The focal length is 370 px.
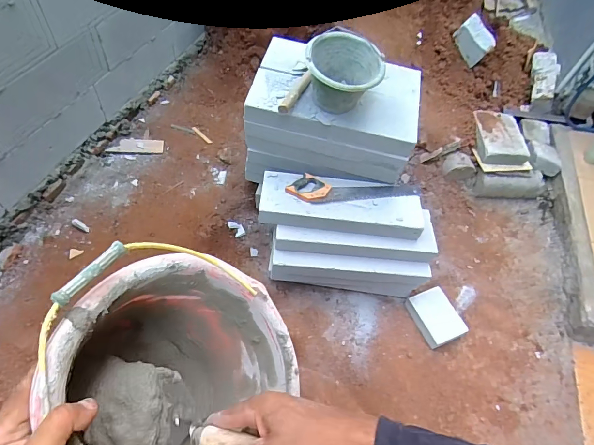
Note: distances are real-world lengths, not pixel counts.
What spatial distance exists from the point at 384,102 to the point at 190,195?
929 millimetres

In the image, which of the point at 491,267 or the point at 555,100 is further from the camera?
the point at 555,100

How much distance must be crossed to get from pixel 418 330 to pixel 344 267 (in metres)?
0.422

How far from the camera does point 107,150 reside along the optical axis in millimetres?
1726

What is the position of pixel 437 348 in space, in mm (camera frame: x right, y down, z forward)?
(555, 501, 1491)

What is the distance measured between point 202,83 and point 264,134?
3.222 ft

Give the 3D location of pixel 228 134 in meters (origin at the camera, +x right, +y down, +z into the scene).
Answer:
(-0.365, -0.462, 1.895)

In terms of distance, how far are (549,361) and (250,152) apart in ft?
4.654

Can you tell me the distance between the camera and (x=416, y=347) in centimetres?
149.7

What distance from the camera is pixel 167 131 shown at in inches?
72.92

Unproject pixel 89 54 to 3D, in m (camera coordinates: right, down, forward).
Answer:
(-0.879, -0.709, 1.489)

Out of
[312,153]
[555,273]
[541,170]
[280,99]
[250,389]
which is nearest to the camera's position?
[250,389]

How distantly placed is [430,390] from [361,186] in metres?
0.811

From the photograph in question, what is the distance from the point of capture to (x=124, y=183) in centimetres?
163.5

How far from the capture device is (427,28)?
2033 millimetres

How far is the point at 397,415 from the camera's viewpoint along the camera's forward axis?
4.468 ft

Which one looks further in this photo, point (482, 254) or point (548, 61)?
point (548, 61)

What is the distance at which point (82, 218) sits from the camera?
149.2 centimetres

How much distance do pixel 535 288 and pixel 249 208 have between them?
4.191 feet

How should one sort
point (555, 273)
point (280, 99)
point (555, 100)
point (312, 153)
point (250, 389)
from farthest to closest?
1. point (555, 100)
2. point (555, 273)
3. point (312, 153)
4. point (280, 99)
5. point (250, 389)

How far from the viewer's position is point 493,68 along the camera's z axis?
82.50 inches

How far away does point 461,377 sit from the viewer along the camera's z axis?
144.2cm

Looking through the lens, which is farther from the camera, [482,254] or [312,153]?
[482,254]
